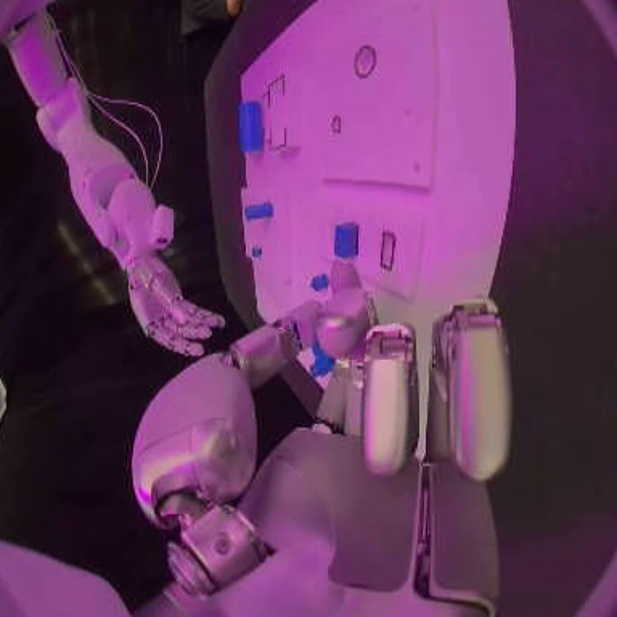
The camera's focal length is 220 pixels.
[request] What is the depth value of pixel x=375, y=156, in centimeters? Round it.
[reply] About 15 centimetres.
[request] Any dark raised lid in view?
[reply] No.
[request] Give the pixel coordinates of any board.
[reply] x=447, y=161
